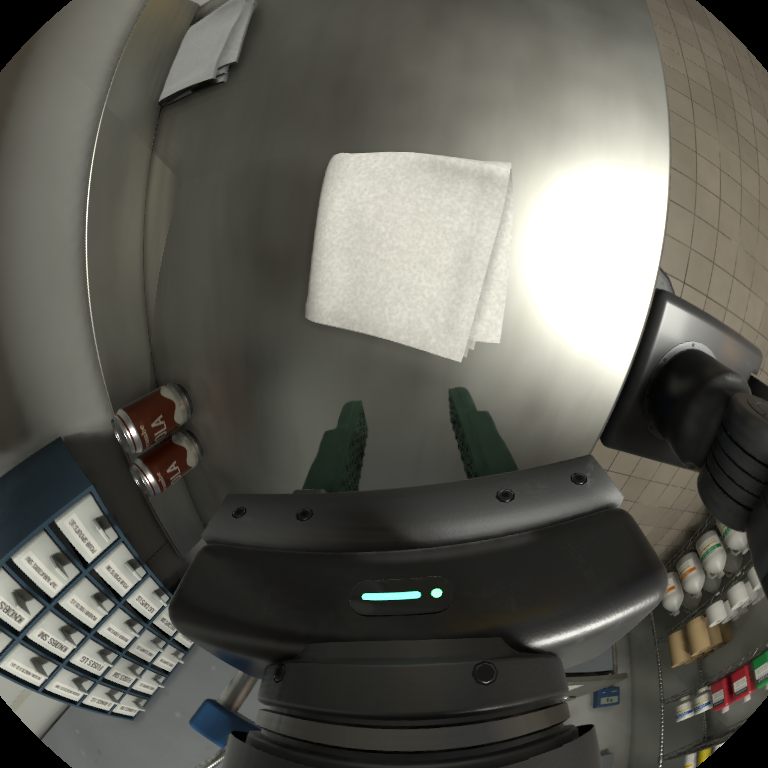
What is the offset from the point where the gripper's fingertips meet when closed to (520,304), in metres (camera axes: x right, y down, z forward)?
(0.089, -0.073, 0.038)

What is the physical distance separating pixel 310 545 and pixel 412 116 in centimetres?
26.9

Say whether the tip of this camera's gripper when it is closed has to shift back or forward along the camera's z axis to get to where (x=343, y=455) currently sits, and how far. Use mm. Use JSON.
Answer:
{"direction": "back", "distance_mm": 47}

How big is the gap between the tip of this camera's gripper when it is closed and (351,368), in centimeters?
11.7

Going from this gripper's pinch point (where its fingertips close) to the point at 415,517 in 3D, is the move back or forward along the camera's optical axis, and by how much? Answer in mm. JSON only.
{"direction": "back", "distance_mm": 99}

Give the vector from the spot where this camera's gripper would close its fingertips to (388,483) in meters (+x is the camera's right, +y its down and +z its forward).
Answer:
(-0.008, 0.092, 0.146)

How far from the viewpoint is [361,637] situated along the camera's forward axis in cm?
3.8

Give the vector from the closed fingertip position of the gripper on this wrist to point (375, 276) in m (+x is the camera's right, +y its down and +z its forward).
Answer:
(-0.019, -0.093, 0.046)

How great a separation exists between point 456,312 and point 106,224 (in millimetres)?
450

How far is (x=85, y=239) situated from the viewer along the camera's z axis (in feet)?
0.689

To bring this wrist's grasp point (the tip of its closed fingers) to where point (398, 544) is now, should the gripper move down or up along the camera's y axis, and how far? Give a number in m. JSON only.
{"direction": "down", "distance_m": 0.020}

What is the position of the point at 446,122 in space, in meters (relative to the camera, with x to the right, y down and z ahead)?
(0.047, -0.197, 0.160)

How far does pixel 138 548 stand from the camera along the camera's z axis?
0.395 meters

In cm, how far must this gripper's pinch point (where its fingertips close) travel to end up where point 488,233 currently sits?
12.6

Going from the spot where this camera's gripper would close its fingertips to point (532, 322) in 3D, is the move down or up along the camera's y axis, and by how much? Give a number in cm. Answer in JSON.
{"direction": "up", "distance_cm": 6.1}

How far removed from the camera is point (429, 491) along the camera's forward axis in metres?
0.072

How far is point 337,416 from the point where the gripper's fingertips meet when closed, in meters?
0.146

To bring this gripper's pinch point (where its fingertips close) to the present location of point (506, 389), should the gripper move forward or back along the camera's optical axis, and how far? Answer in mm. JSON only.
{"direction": "forward", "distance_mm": 66}

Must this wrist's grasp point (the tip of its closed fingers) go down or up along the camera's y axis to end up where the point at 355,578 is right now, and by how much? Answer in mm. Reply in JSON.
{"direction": "down", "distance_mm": 24}

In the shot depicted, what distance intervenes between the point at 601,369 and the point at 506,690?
9.40 inches
